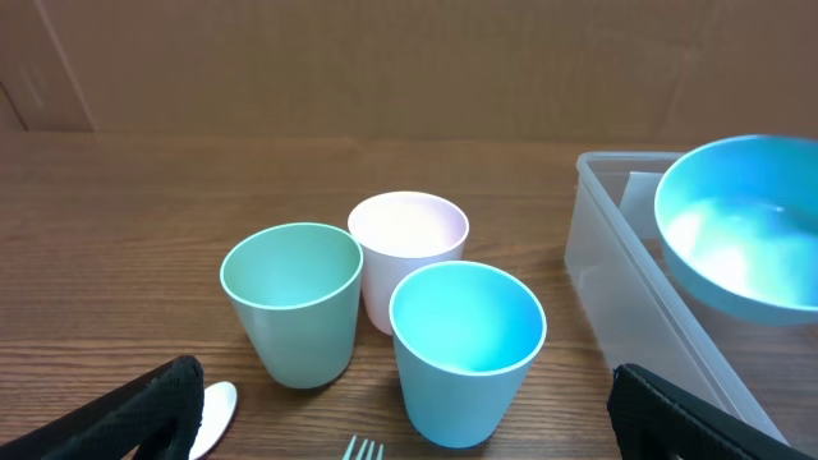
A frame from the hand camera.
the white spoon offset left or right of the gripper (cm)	left by 11
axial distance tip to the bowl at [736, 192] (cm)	20
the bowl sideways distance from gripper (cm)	right by 23
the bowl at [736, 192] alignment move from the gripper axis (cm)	right by 23; down by 3
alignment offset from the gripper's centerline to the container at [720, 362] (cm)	right by 13; down by 6
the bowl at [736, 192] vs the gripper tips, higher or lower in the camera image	higher
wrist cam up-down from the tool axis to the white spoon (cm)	down by 13
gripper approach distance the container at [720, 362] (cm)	6
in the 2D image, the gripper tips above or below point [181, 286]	below
